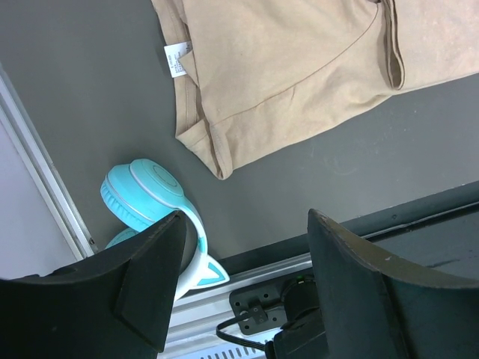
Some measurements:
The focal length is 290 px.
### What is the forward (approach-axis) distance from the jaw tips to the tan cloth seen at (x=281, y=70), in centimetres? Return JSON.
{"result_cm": 20.8}

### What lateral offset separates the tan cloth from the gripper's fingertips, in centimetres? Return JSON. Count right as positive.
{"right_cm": 3.8}

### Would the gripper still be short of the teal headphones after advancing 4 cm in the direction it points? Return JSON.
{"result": true}

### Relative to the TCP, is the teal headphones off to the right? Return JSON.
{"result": false}

